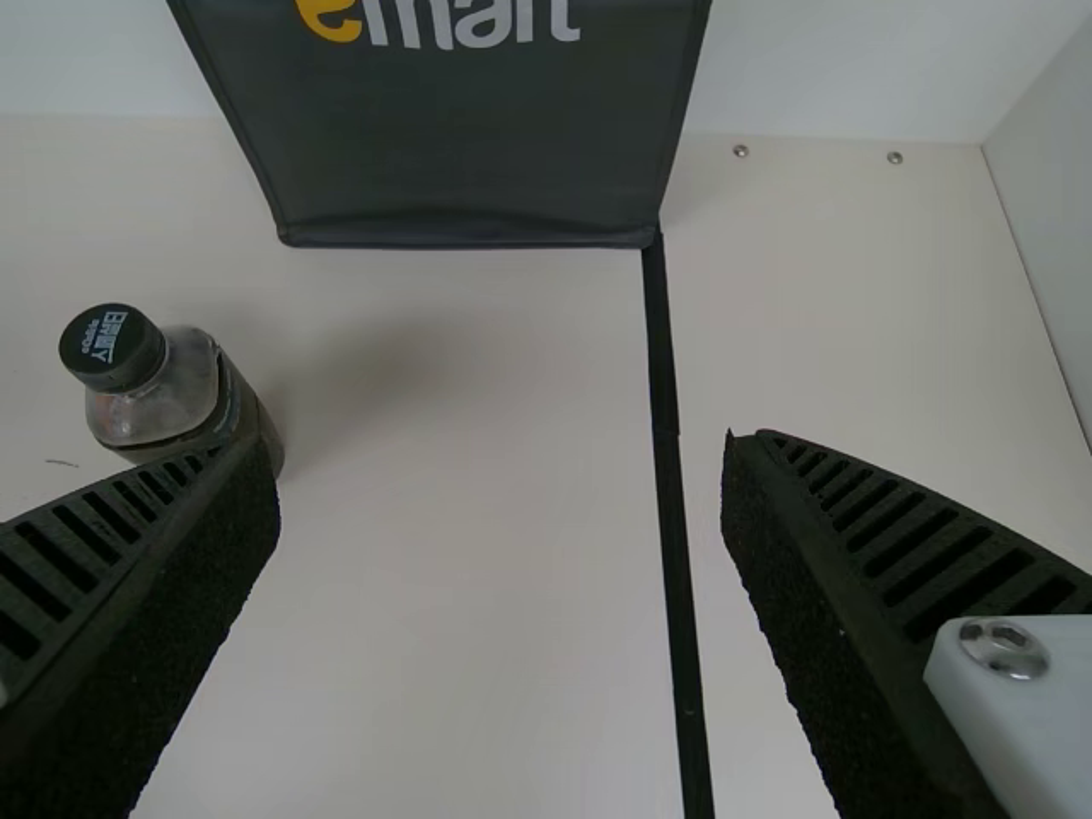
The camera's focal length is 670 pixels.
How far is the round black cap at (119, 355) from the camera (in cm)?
29.9
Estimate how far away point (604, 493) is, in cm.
45.3
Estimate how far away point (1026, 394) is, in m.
0.502
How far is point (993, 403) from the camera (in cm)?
49.7
